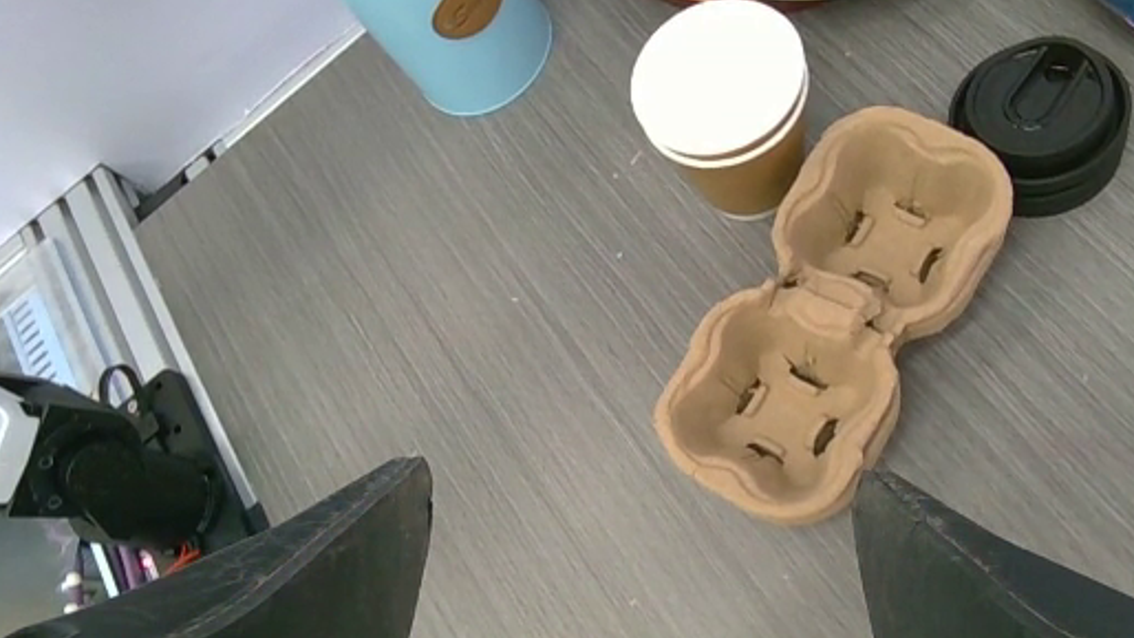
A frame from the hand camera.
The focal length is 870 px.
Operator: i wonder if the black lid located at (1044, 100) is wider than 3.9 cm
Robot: Yes.
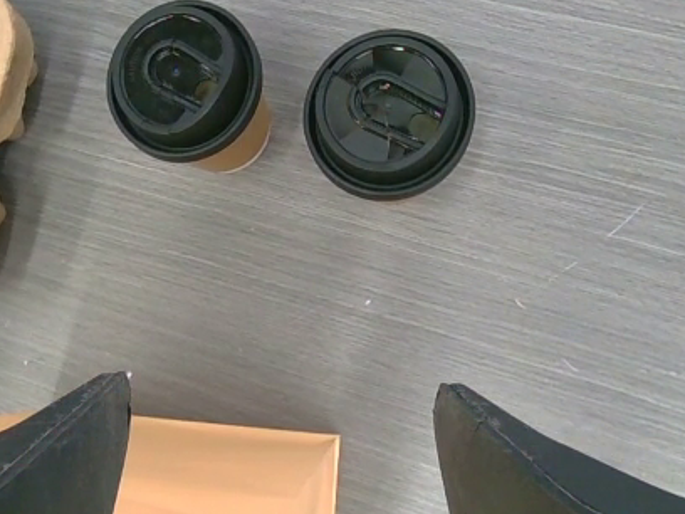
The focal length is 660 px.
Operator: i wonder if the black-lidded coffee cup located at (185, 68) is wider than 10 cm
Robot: No.
